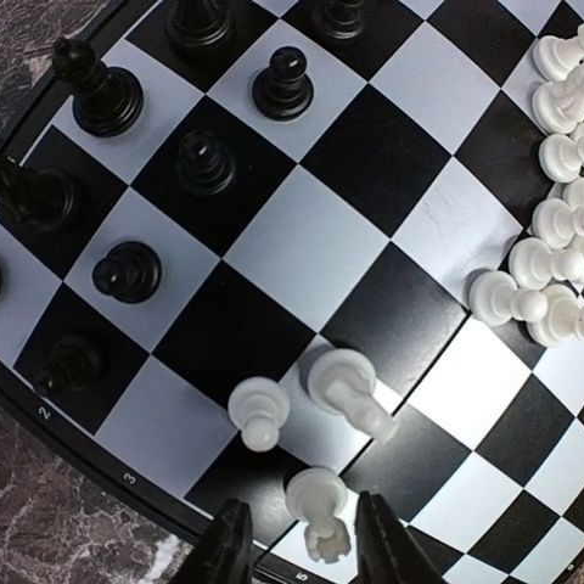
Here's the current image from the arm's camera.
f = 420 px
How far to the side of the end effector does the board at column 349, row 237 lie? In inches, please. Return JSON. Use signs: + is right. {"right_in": 0.5}
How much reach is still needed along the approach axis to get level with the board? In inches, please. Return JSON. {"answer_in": 1.7}
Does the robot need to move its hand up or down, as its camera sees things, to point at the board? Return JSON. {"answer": "up"}
